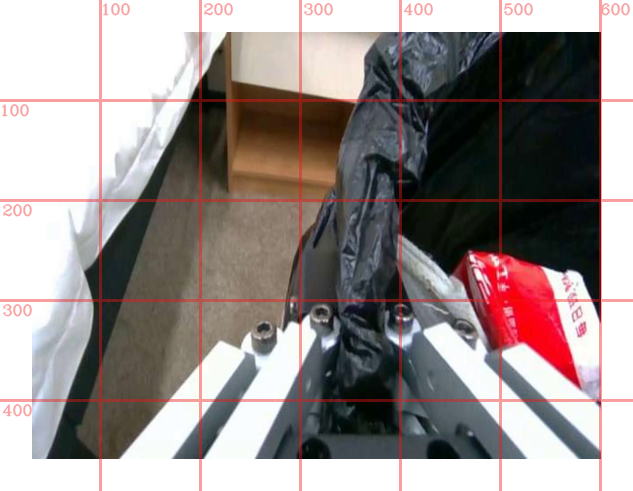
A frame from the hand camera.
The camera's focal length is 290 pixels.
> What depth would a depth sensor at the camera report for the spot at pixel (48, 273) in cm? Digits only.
19.7
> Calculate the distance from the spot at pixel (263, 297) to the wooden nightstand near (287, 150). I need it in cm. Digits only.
41.0
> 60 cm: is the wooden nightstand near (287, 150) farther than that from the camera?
Yes.
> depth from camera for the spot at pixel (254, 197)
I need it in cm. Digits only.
90.5
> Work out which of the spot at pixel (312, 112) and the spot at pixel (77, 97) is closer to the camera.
spot at pixel (77, 97)
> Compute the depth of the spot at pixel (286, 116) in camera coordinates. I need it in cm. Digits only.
107.2
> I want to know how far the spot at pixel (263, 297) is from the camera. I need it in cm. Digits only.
72.2
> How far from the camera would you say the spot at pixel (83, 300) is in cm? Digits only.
24.2
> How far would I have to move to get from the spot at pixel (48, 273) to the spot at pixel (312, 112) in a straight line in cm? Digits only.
98.9
